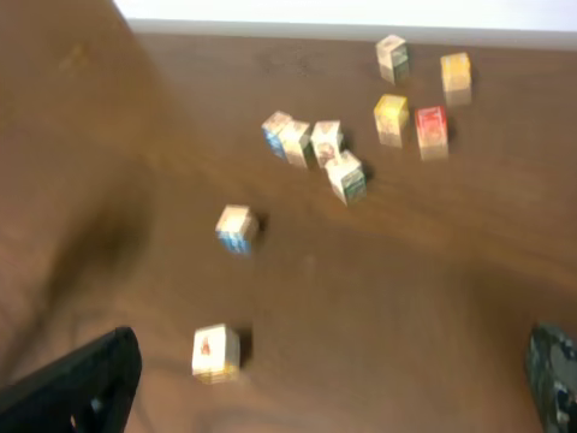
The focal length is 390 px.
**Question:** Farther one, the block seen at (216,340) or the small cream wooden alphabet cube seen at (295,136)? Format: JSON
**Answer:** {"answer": "small cream wooden alphabet cube"}

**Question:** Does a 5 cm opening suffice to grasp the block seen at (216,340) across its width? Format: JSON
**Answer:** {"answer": true}

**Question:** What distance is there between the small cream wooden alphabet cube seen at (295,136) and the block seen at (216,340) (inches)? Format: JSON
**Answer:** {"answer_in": 9.5}

